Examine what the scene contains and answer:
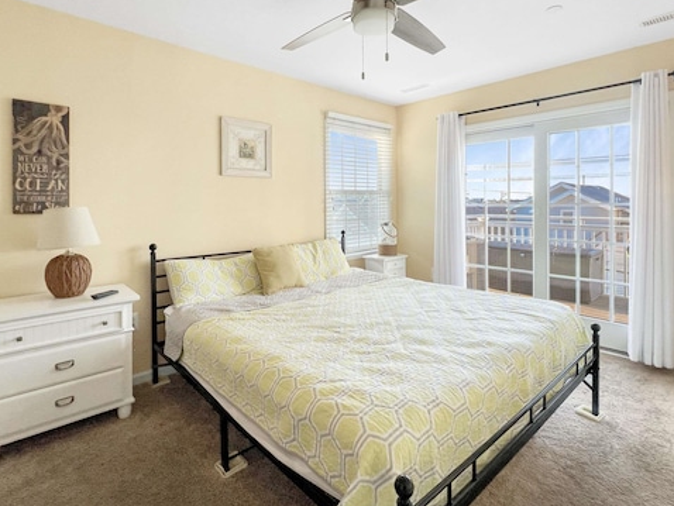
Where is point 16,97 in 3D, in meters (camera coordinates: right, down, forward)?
(-2.11, -1.03, 2.37)

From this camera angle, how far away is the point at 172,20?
8.51ft

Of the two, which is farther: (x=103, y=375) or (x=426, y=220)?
(x=426, y=220)

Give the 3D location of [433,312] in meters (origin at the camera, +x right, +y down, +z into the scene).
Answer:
(0.64, 0.38, 2.49)

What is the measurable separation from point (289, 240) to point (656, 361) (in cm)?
346

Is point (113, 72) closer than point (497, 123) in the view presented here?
Yes

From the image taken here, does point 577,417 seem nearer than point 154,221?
Yes

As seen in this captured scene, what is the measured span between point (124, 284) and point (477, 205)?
12.5 feet

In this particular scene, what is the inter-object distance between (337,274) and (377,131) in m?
2.14

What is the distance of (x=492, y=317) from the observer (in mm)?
2309

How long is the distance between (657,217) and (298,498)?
11.3 ft

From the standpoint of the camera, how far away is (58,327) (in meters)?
2.26

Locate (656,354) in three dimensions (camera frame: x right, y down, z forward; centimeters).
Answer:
(269, 84, 317)

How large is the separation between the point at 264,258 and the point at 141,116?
150 cm

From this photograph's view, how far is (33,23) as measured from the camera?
239 centimetres

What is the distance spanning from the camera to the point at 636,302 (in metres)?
3.25

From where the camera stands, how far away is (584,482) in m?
1.96

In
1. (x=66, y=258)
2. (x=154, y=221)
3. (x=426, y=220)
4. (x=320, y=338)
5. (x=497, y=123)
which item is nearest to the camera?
(x=320, y=338)

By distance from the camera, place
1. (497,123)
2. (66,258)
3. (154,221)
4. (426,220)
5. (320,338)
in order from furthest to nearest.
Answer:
(426,220), (497,123), (154,221), (66,258), (320,338)

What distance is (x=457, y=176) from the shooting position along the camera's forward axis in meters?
4.33

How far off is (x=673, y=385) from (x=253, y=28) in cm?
425

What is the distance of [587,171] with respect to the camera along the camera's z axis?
359cm

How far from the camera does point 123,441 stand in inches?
91.8
